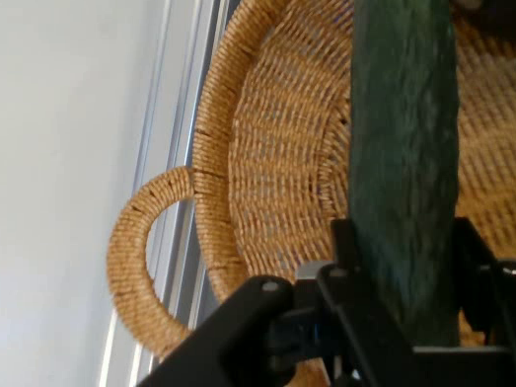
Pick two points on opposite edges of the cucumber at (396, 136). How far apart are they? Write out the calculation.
Physical span ~ 2.9 cm
Edge pixels: (351, 136), (457, 136)
Span in the image = 457 - 351 = 106 px
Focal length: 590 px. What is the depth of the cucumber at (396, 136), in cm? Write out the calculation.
Distance = focal length * physical span / span in the image = 590 * 2.9 / 106 = 16.1 cm
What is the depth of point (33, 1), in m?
0.420
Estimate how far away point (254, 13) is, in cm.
31.9
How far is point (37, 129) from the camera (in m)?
0.427
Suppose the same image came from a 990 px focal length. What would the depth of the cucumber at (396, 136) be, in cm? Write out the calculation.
Distance = focal length * physical span / span in the image = 990 * 2.9 / 106 = 27.1 cm
